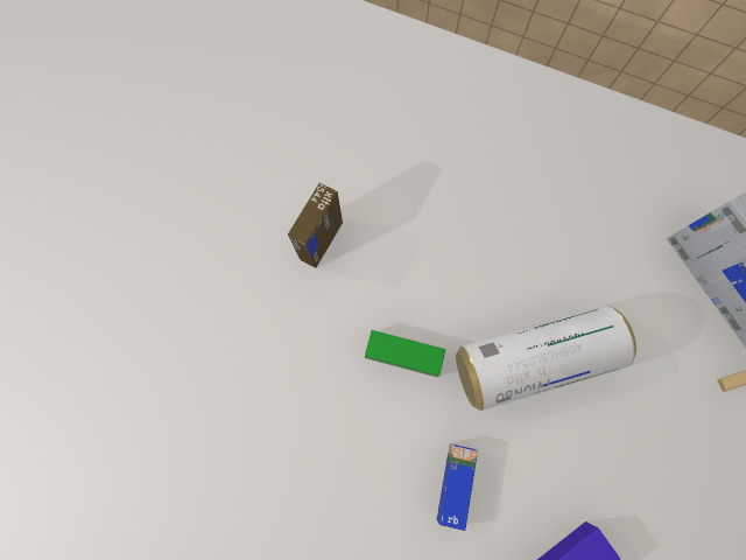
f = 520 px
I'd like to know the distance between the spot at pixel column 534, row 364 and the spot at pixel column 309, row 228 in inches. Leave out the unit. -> 8.0
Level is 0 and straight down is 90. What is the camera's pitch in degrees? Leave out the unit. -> 76
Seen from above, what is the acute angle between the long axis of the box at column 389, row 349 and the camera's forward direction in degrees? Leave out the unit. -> 75
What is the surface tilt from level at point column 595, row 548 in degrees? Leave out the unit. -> 0
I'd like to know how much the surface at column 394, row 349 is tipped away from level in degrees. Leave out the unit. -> 0
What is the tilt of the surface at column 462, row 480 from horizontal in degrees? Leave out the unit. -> 0
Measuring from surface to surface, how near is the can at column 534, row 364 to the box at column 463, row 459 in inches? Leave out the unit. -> 1.2
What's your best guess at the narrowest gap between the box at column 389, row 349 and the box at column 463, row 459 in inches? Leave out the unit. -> 2.2
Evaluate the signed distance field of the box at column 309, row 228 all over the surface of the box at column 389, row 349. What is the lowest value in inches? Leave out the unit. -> 3.0
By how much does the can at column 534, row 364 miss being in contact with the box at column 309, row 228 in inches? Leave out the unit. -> 5.7
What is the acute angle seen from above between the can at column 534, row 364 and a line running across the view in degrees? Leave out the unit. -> 16
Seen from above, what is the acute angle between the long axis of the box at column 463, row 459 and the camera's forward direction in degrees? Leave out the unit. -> 13
